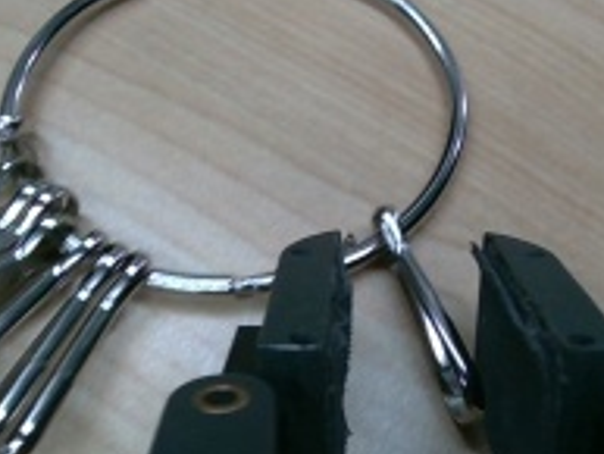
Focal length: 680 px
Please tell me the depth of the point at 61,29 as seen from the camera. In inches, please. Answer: 5.9in.
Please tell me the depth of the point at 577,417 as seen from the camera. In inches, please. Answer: 2.7in.
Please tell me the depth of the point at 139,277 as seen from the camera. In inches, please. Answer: 4.6in.
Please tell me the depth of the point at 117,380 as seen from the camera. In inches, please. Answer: 4.4in.
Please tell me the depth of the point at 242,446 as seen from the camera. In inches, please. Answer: 2.4in.
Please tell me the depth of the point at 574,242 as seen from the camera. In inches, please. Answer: 4.8in.
